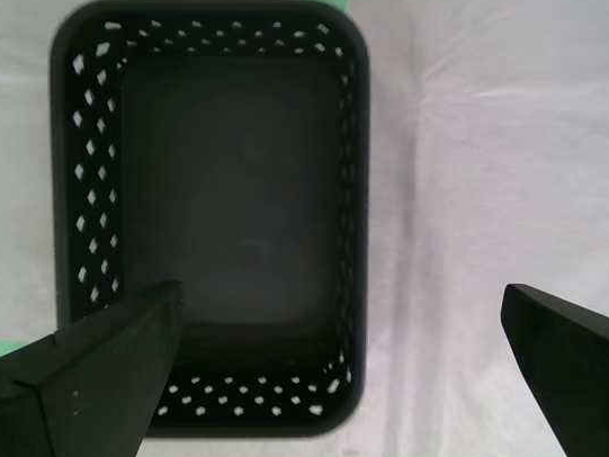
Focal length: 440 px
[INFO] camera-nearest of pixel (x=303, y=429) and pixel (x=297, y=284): pixel (x=303, y=429)
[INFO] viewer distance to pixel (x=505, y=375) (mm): 253
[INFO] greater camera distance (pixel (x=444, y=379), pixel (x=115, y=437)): pixel (x=444, y=379)
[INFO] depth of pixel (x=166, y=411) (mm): 210
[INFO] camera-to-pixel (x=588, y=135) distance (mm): 241
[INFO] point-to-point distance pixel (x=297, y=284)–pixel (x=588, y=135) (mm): 184
